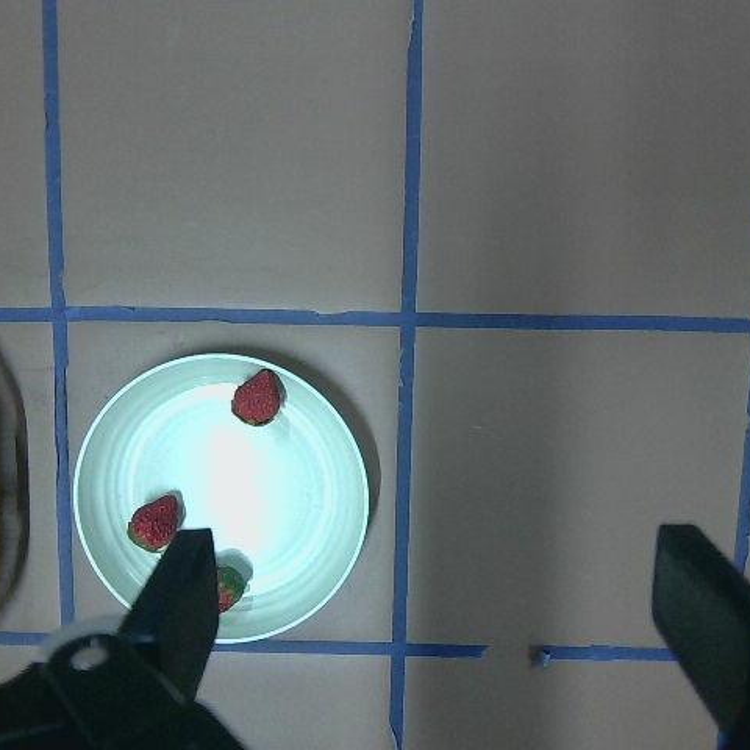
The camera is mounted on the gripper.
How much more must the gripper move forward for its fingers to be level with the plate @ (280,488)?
Still 326 millimeters.
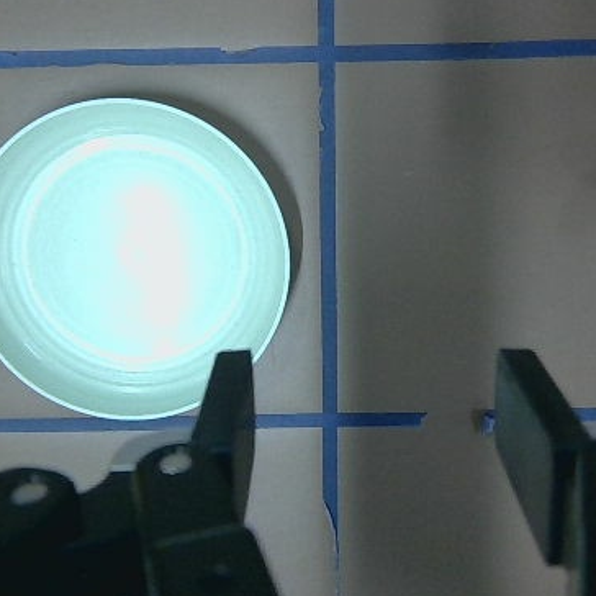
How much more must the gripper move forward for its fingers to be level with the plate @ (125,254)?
Still 308 millimeters.
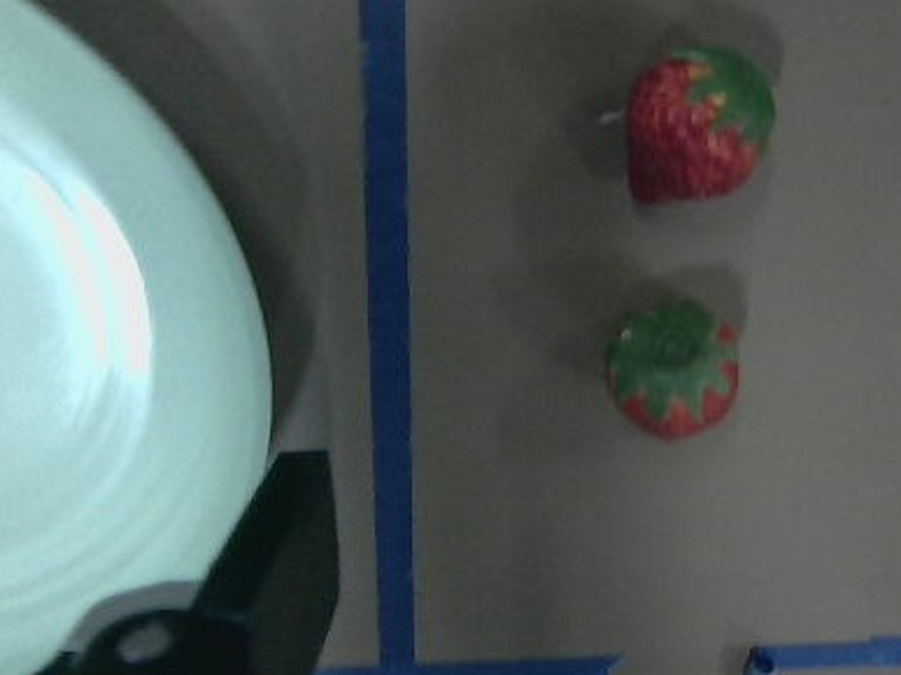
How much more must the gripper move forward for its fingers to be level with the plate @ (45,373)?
Still 85 millimeters.
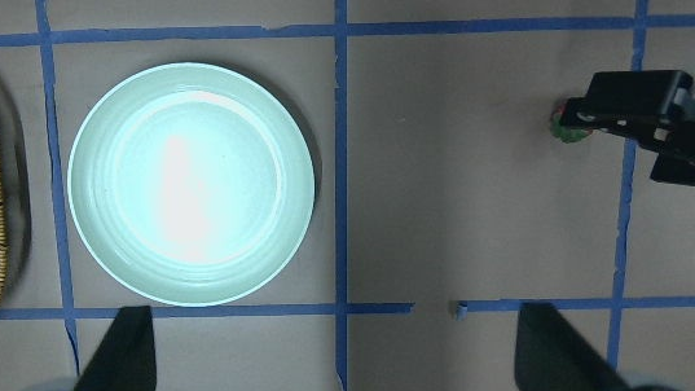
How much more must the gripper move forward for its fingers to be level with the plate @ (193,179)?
Still 337 millimeters.
